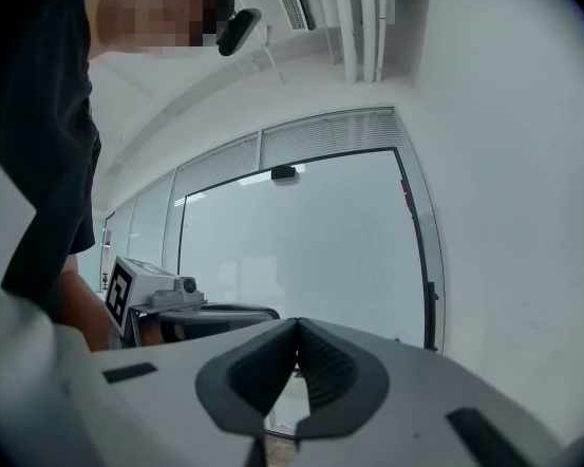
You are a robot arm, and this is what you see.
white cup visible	False
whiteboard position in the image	(303, 246)
